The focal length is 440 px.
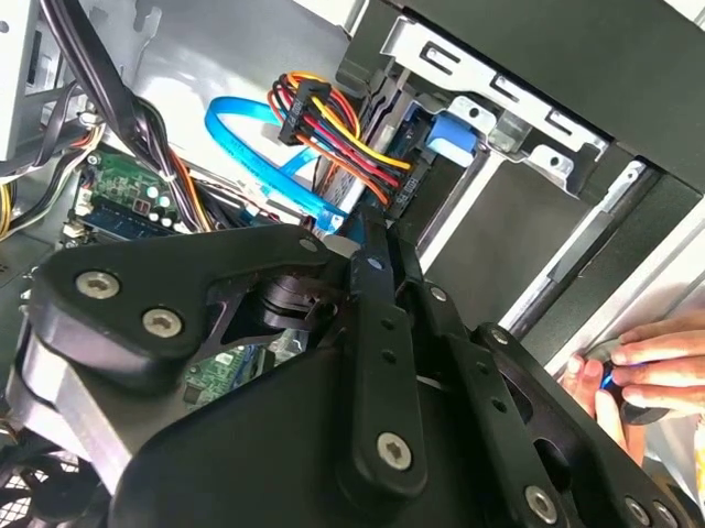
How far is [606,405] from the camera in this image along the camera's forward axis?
362mm

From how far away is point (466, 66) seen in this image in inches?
5.18

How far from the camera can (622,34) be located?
0.125 m

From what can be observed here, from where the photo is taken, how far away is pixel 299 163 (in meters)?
0.246

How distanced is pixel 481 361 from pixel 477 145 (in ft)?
0.312

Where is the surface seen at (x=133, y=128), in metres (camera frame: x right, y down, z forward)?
(-0.104, -0.065, 0.209)

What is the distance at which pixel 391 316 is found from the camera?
0.093 metres

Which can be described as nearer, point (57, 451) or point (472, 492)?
point (472, 492)

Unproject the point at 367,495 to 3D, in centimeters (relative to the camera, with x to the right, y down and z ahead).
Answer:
(0.2, 3.1, 5.8)

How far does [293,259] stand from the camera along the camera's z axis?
10.3 cm

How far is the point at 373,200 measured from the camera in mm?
170

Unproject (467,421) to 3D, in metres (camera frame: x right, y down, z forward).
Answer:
(0.022, 0.029, 0.080)

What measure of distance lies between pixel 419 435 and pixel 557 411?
4.8 cm

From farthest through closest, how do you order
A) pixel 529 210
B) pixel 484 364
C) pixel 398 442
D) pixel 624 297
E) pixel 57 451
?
pixel 624 297 → pixel 57 451 → pixel 529 210 → pixel 484 364 → pixel 398 442

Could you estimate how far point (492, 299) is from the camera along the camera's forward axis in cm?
22.0

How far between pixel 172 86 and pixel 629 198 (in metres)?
0.272

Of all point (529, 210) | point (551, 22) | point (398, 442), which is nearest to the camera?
point (398, 442)

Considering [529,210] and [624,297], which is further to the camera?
[624,297]

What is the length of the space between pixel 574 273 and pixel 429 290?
73mm

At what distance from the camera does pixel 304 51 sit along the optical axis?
280 millimetres

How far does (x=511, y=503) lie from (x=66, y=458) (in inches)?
15.13

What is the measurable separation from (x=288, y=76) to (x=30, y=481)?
352mm
